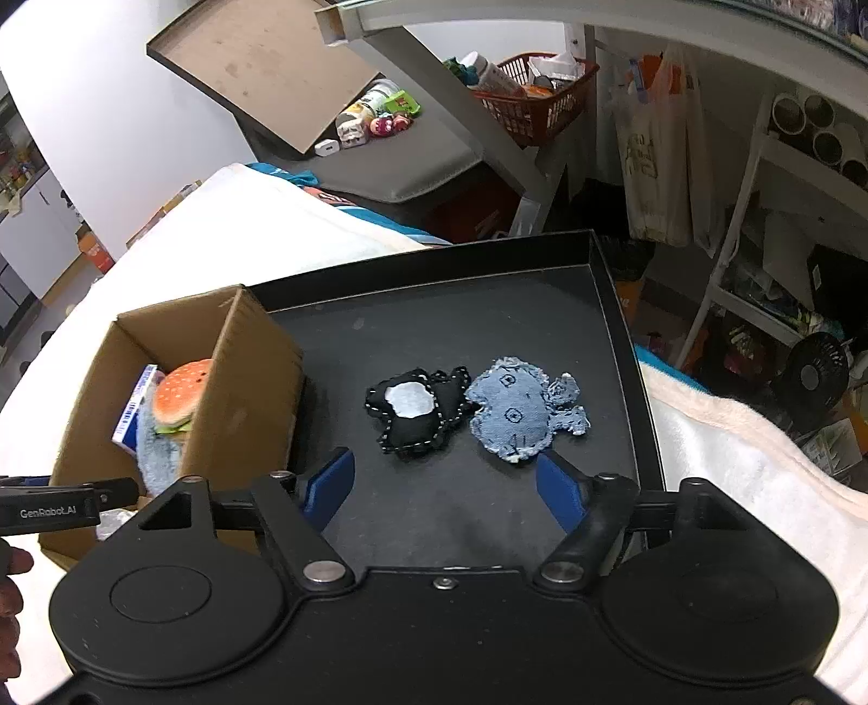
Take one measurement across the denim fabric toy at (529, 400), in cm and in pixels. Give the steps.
Actual size: about 6.7 cm
Edge pixels: (470, 428), (575, 380)
Apparent size = sqrt((575 - 470)^2 + (428 - 380)^2) = 115 px
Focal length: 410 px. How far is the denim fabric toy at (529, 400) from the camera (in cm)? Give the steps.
Distance from the camera = focal length * actual size / apparent size = 410 * 6.7 / 115 = 23.9 cm
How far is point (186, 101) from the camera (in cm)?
107.5
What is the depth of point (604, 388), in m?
0.242
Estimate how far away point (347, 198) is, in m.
0.506
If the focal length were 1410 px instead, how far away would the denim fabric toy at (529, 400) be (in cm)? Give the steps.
Distance from the camera = focal length * actual size / apparent size = 1410 * 6.7 / 115 = 82.1 cm
